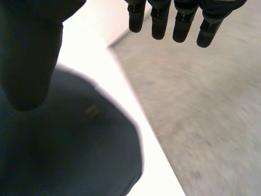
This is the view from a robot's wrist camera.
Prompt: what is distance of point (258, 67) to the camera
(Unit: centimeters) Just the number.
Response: 56.8

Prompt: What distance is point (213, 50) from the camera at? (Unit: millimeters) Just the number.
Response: 661

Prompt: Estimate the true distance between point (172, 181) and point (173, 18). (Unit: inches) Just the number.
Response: 28.9

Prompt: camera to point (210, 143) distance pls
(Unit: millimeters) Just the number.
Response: 580

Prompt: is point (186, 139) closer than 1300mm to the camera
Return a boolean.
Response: True

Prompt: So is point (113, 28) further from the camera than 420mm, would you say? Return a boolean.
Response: True

